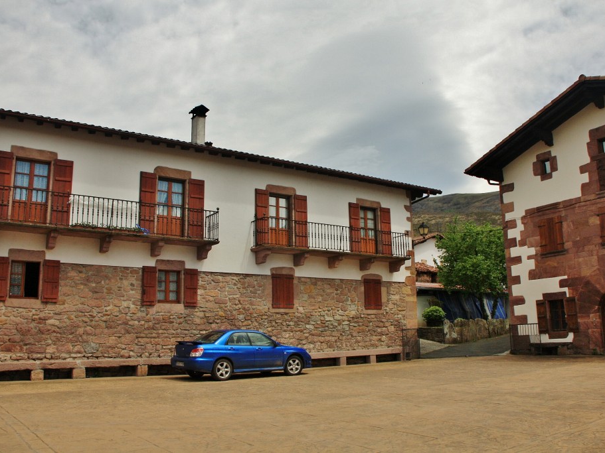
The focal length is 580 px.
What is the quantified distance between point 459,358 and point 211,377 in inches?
380

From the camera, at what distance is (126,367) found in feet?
54.0

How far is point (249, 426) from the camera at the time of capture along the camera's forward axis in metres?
7.83

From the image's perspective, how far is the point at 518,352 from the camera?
69.5ft

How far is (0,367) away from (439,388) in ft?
35.1

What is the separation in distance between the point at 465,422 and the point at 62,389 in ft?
30.0

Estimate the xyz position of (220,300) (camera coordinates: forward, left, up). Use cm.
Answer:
(1834, 258, -233)

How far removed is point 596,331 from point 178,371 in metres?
13.6

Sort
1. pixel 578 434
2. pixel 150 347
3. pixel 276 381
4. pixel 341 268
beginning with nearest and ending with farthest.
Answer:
1. pixel 578 434
2. pixel 276 381
3. pixel 150 347
4. pixel 341 268

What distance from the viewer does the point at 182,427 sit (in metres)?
7.85

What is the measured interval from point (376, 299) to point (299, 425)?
14.2 meters

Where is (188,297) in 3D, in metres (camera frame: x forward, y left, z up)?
(17.72, 3.47, -2.17)

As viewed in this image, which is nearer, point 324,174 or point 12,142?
point 12,142

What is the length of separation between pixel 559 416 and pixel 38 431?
702 cm

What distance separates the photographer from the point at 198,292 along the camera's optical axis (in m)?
17.9

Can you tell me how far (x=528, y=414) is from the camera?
27.0ft

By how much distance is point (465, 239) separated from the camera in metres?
35.1

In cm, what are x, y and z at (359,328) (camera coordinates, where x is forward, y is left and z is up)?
(2110, -209, -375)

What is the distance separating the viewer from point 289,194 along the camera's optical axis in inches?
805

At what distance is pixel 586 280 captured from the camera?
1942 centimetres

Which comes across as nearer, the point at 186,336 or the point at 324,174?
the point at 186,336

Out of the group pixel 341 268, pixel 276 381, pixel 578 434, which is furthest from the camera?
pixel 341 268
